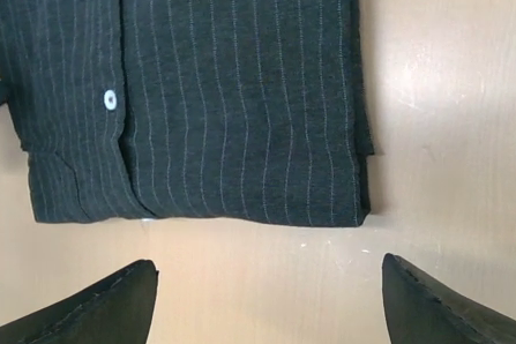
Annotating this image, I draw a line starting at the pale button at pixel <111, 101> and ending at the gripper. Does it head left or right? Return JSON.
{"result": "right"}

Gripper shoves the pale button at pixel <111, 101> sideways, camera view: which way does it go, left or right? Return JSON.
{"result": "left"}

